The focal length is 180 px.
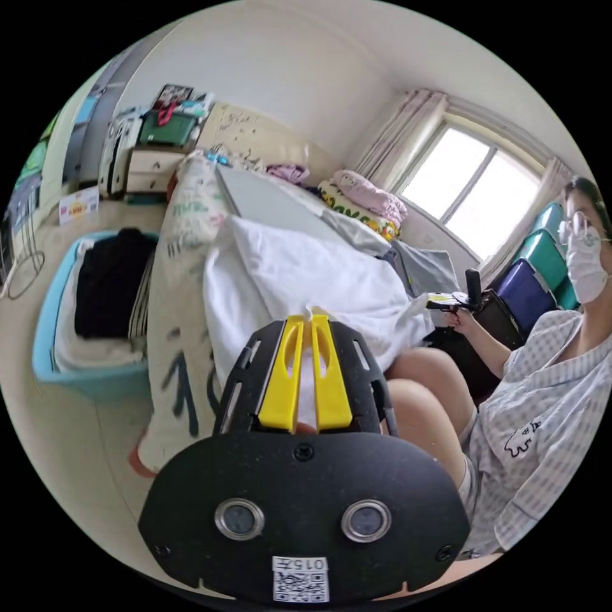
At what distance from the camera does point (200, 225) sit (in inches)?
14.31

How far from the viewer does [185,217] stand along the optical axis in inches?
14.79

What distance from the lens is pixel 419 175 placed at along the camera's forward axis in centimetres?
201.1

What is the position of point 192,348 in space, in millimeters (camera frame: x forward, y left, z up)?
(179, 134, -43)

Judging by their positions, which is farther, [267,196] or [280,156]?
[280,156]

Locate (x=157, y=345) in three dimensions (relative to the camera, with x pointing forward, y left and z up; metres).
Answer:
(0.179, 0.193, -0.045)

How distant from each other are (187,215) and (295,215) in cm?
52.2

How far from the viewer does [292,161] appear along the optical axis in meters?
2.19

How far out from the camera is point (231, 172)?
1.05 m

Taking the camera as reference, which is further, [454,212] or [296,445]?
[454,212]

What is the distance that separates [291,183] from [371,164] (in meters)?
1.40

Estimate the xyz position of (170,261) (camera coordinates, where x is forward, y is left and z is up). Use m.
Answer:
(0.264, 0.252, 0.090)

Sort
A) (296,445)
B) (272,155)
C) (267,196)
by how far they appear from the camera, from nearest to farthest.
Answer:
(296,445), (267,196), (272,155)

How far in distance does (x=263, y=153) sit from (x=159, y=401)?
290.8cm

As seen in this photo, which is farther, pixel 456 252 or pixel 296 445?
pixel 456 252

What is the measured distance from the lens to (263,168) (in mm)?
1761

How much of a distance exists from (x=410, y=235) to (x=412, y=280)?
1.92 meters

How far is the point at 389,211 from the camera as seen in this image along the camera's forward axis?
1693mm

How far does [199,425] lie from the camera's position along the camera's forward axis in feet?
0.45

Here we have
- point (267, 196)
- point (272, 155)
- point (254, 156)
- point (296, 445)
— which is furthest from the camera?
point (272, 155)

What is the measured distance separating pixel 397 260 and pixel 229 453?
38.87 inches

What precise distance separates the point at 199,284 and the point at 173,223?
0.28m

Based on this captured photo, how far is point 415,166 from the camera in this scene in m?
1.97
